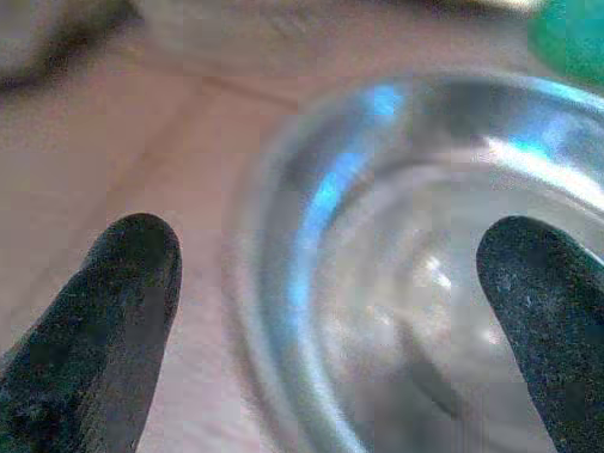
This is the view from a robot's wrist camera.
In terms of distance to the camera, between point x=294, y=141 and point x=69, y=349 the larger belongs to point x=294, y=141.
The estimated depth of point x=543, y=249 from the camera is 8.5 cm.
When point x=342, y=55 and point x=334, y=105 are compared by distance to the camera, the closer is point x=334, y=105.
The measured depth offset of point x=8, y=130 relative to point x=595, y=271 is 9.2 cm.
